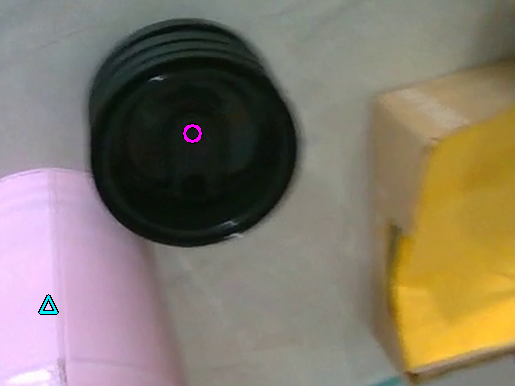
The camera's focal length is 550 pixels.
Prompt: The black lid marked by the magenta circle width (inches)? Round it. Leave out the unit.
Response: 3

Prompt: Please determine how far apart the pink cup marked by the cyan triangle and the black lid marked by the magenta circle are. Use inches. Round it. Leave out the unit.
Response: 4

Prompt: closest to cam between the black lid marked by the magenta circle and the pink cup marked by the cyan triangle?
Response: pink cup

